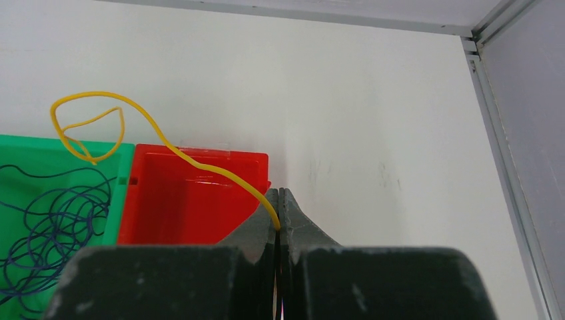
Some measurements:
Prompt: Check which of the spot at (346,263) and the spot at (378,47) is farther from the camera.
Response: the spot at (378,47)

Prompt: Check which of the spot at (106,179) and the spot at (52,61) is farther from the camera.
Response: the spot at (52,61)

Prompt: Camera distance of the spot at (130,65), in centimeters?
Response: 37.1 cm

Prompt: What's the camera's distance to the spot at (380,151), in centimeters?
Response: 37.9 cm

